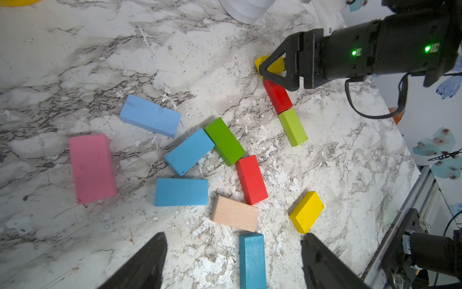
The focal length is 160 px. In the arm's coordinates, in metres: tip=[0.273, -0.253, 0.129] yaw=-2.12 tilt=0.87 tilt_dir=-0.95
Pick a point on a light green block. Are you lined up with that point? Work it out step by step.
Light green block: pixel (292, 128)
Spot straight below the gripper: (192, 221)
Error right in the picture ≈ 0.157 m
Error up in the picture ≈ 0.134 m
Picture right, in the arm's axes = (cos(yaw), sin(yaw)) = (cos(-2.12), sin(-2.12)) = (-0.522, -0.853)
Picture up, in the arm's axes = (-sin(yaw), cos(yaw)) = (0.853, -0.522)
Move = error right * picture right + error up * picture up = 0.157 * (-0.522, -0.853) + 0.134 * (0.853, -0.522) = (0.032, -0.204) m
Goal = tip + move = (0.273, -0.253) + (0.032, -0.204) = (0.305, -0.457) m
Length of the move = sqrt(0.032^2 + (-0.204)^2) = 0.206 m
Lined up (within 0.02 m)? 0.206 >= 0.02, so no
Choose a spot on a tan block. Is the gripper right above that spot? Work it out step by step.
Tan block: pixel (235, 212)
Spot straight below the gripper: (192, 221)
Error right in the picture ≈ 0.049 m
Error up in the picture ≈ 0.009 m
Picture right, in the arm's axes = (cos(yaw), sin(yaw)) = (cos(-2.12), sin(-2.12)) = (-0.522, -0.853)
Picture up, in the arm's axes = (-sin(yaw), cos(yaw)) = (0.853, -0.522)
Move = error right * picture right + error up * picture up = 0.049 * (-0.522, -0.853) + 0.009 * (0.853, -0.522) = (-0.018, -0.046) m
Goal = tip + move = (0.273, -0.253) + (-0.018, -0.046) = (0.255, -0.299) m
Length of the move = sqrt((-0.018)^2 + (-0.046)^2) = 0.049 m
Lined up (within 0.02 m)? 0.049 >= 0.02, so no
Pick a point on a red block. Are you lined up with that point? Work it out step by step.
Red block: pixel (277, 96)
Spot straight below the gripper: (192, 221)
Error right in the picture ≈ 0.128 m
Error up in the picture ≈ 0.184 m
Picture right, in the arm's axes = (cos(yaw), sin(yaw)) = (cos(-2.12), sin(-2.12)) = (-0.522, -0.853)
Picture up, in the arm's axes = (-sin(yaw), cos(yaw)) = (0.853, -0.522)
Move = error right * picture right + error up * picture up = 0.128 * (-0.522, -0.853) + 0.184 * (0.853, -0.522) = (0.090, -0.205) m
Goal = tip + move = (0.273, -0.253) + (0.090, -0.205) = (0.363, -0.458) m
Length of the move = sqrt(0.090^2 + (-0.205)^2) = 0.224 m
Lined up (within 0.02 m)? 0.224 >= 0.02, so no
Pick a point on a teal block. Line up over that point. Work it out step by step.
Teal block: pixel (252, 260)
Spot straight below the gripper: (192, 221)
Error right in the picture ≈ 0.073 m
Error up in the picture ≈ -0.044 m
Picture right, in the arm's axes = (cos(yaw), sin(yaw)) = (cos(-2.12), sin(-2.12)) = (-0.522, -0.853)
Picture up, in the arm's axes = (-sin(yaw), cos(yaw)) = (0.853, -0.522)
Move = error right * picture right + error up * picture up = 0.073 * (-0.522, -0.853) + (-0.044) * (0.853, -0.522) = (-0.076, -0.039) m
Goal = tip + move = (0.273, -0.253) + (-0.076, -0.039) = (0.197, -0.292) m
Length of the move = sqrt((-0.076)^2 + (-0.039)^2) = 0.085 m
Lined up to begin with (within 0.02 m)? 0.085 >= 0.02, so no
